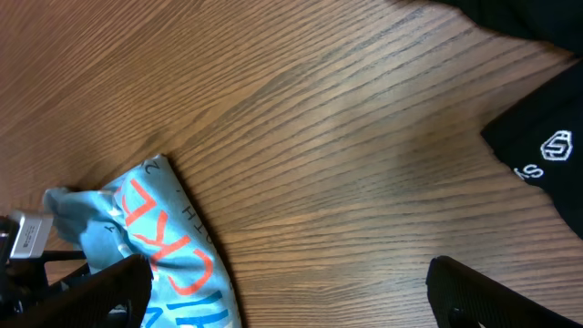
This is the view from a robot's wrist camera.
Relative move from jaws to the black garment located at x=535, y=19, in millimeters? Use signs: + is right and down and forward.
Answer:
(137, -76, 112)
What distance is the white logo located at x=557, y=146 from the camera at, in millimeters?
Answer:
170
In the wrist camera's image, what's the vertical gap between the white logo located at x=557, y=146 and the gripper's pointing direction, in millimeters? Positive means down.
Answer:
-9
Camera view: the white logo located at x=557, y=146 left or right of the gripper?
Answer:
right
